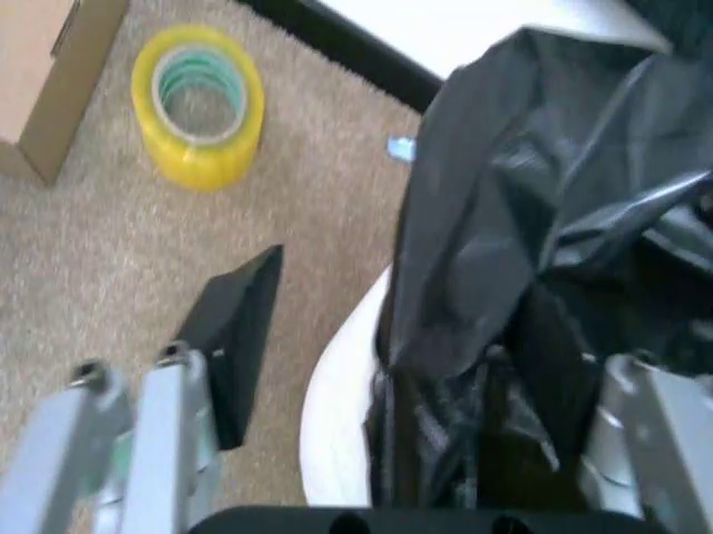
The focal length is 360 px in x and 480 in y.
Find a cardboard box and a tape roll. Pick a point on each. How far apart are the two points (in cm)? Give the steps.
Cardboard box: pixel (56, 41), depth ≈ 30.3 cm
Tape roll: pixel (184, 56), depth ≈ 36.3 cm
Gap across the image ≈ 8.2 cm
Depth gap = 36.3 − 30.3 = 6.0 cm
Distance = √(gap across the image² + depth gap²) = √(8.2² + 6.0²) = 10.2 cm
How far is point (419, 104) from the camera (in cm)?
49.0
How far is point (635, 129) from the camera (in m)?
0.13
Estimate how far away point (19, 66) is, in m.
0.29
